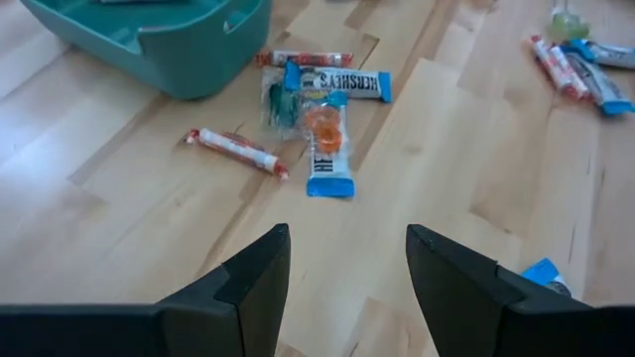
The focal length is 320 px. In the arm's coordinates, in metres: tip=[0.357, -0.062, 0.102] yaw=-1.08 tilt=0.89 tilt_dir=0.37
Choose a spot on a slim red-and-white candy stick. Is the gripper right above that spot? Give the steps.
Slim red-and-white candy stick: pixel (228, 143)
Where the gripper would land: (312, 297)
Offset right in the picture: about -0.064 m
Offset up in the picture: about 0.105 m
Picture right, in the arm's axes = (cos(yaw), sin(yaw)) = (cos(-1.08), sin(-1.08)) = (0.471, -0.882)
Picture up, in the arm's axes = (-sin(yaw), cos(yaw)) = (0.882, 0.471)
Move = offset right * picture right + offset up * picture up = -0.064 * (0.471, -0.882) + 0.105 * (0.882, 0.471) = (0.062, 0.106) m
New position = tip + move = (0.357, -0.062) + (0.062, 0.106) = (0.419, 0.044) m
Distance to move = sqrt(0.062^2 + 0.106^2) = 0.123 m
Lined up (within 0.02 m)? 0.123 >= 0.02, so no
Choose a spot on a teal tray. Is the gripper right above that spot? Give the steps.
Teal tray: pixel (184, 44)
Where the gripper would land: (312, 297)
Offset right in the picture: about -0.092 m
Offset up in the picture: about 0.139 m
Picture right, in the arm's axes = (cos(yaw), sin(yaw)) = (cos(-1.08), sin(-1.08)) = (0.471, -0.882)
Picture up, in the arm's axes = (-sin(yaw), cos(yaw)) = (0.882, 0.471)
Move = offset right * picture right + offset up * picture up = -0.092 * (0.471, -0.882) + 0.139 * (0.882, 0.471) = (0.079, 0.147) m
New position = tip + move = (0.357, -0.062) + (0.079, 0.147) = (0.436, 0.085) m
Distance to move = sqrt(0.079^2 + 0.147^2) = 0.167 m
Lined up (within 0.02 m)? 0.167 >= 0.02, so no
